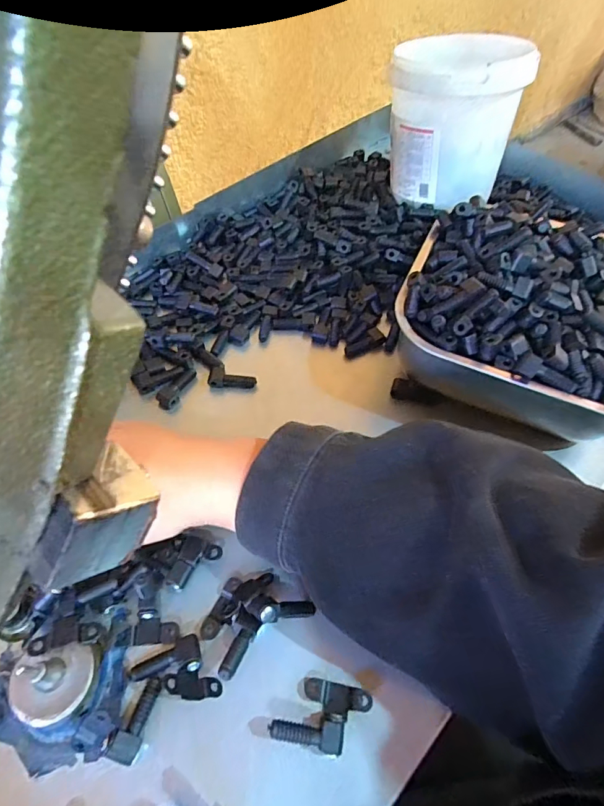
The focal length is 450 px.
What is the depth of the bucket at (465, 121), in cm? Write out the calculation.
Endpoints: (451, 33), (451, 209)
Actual size ~ 16.3 cm
Size in the image = 209 - 33 = 176 px
Distance = focal length * actual size / size in the image = 450 * 16.3 / 176 = 41.7 cm
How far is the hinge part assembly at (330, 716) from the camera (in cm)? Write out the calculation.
Endpoints: (268, 734), (371, 697)
Actual size ~ 5.5 cm
Size in the image = sqrt((371 - 268)**2 + (734 - 697)**2) = 109 px
Distance = focal length * actual size / size in the image = 450 * 5.5 / 109 = 22.7 cm
